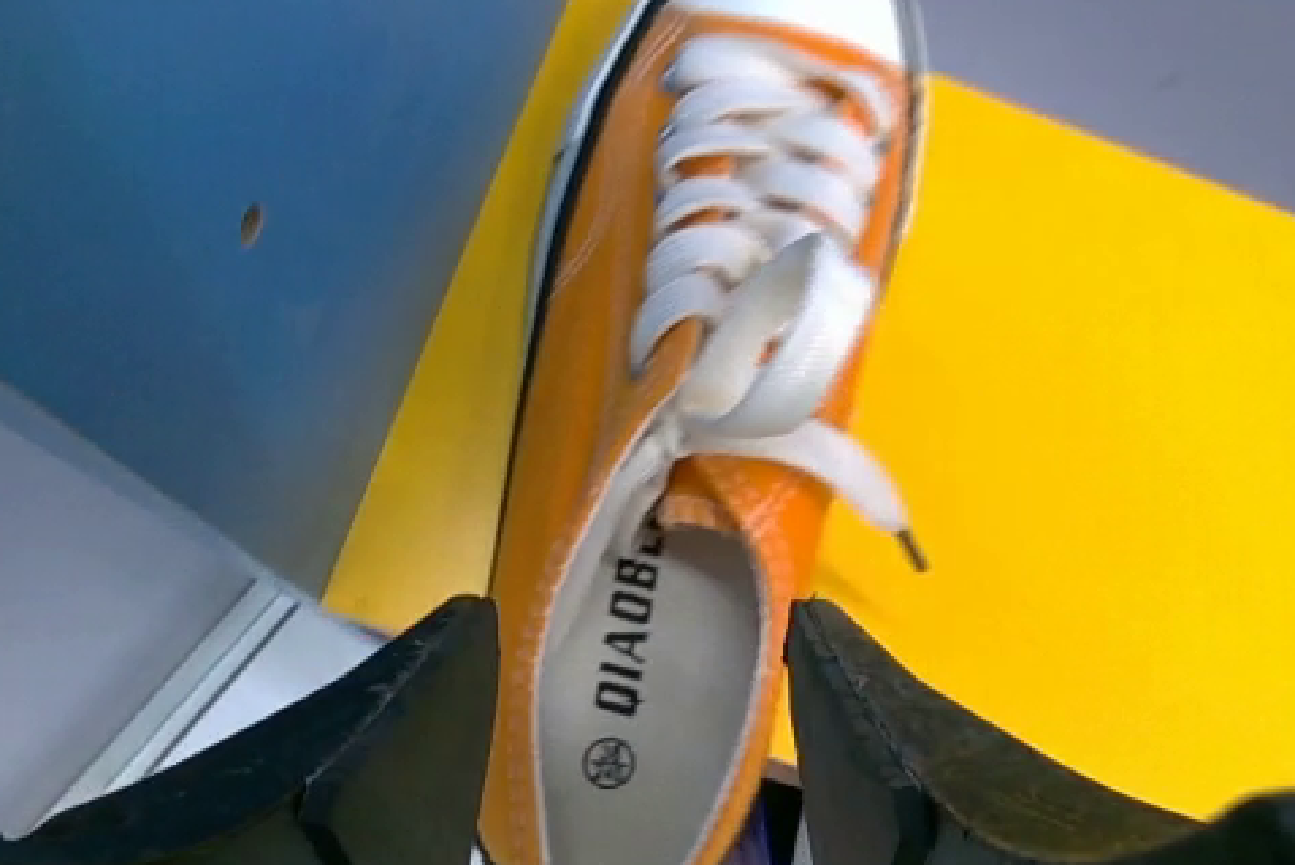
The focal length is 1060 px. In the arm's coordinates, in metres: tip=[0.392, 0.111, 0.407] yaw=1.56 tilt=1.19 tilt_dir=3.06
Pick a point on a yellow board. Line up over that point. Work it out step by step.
Yellow board: at (1212, 448)
Going straight down, the gripper lands at: (592, 682)
Offset right in the image: about 0.169 m
Offset up in the image: about 0.069 m
Image right, in the arm's axes = (cos(yaw), sin(yaw)) = (cos(1.56), sin(1.56)) = (0.011, 1.000)
Image up, in the arm's axes = (-sin(yaw), cos(yaw)) = (-1.000, 0.011)
Move = offset right * image right + offset up * image up = 0.169 * (0.011, 1.000) + 0.069 * (-1.000, 0.011) = (-0.067, 0.170) m
Target = tip + move = (0.392, 0.111) + (-0.067, 0.170) = (0.325, 0.281) m
Length of the move = sqrt((-0.067)^2 + 0.170^2) = 0.183 m
Lined up to begin with (within 0.02 m)? 0.183 >= 0.02, so no
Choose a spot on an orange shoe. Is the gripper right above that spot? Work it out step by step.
Orange shoe: at (724, 210)
Going straight down, the gripper lands at: (592, 682)
Offset right in the image: about 0.018 m
Offset up in the image: about 0.082 m
Image right, in the arm's axes = (cos(yaw), sin(yaw)) = (cos(1.56), sin(1.56)) = (0.011, 1.000)
Image up, in the arm's axes = (-sin(yaw), cos(yaw)) = (-1.000, 0.011)
Move = offset right * image right + offset up * image up = 0.018 * (0.011, 1.000) + 0.082 * (-1.000, 0.011) = (-0.082, 0.019) m
Target = tip + move = (0.392, 0.111) + (-0.082, 0.019) = (0.310, 0.130) m
Length of the move = sqrt((-0.082)^2 + 0.019^2) = 0.084 m
Lined up (within 0.02 m)? 0.084 >= 0.02, so no
